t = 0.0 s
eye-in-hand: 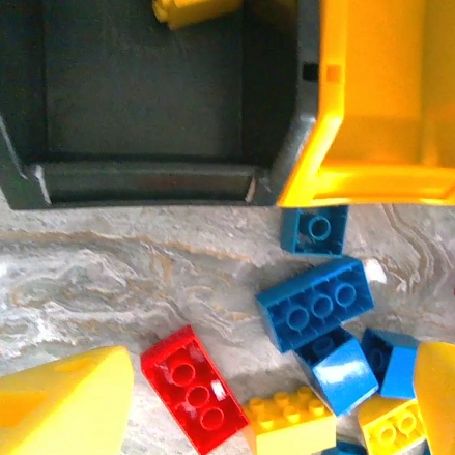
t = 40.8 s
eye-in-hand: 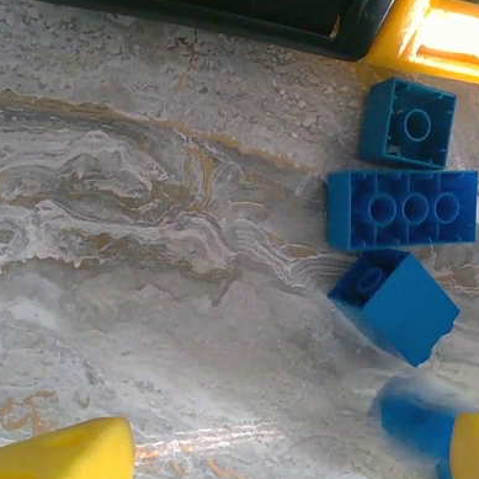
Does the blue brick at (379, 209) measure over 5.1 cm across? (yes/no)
no

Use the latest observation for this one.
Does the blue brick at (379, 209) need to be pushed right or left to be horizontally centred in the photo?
left

